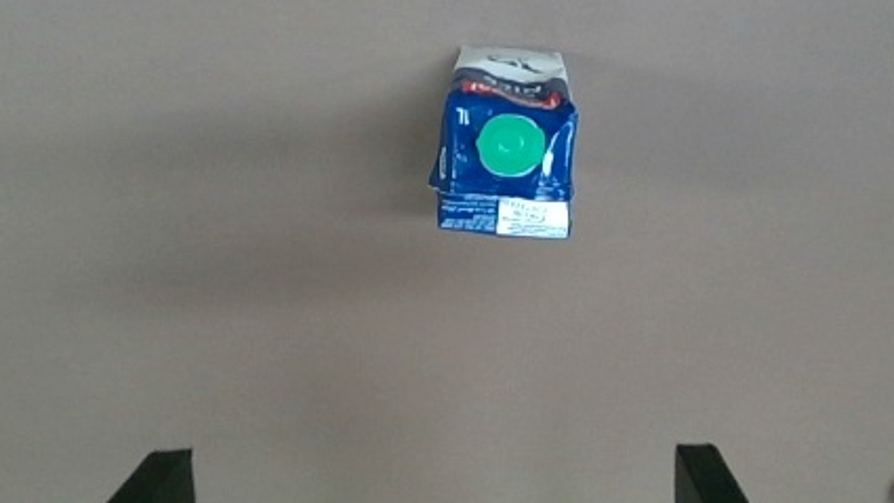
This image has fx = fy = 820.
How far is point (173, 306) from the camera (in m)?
0.66
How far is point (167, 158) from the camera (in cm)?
62.8
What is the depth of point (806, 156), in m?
0.63
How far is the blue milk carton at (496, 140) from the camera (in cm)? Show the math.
True size ~ 7.1 cm
Edges: (439, 136), (573, 147)
Size in pixels = sqrt((573 - 439)**2 + (147 - 136)**2) = 134 px
Depth = focal length * true size / size in pixels = 820 * 7.1 / 134 = 43.4 cm
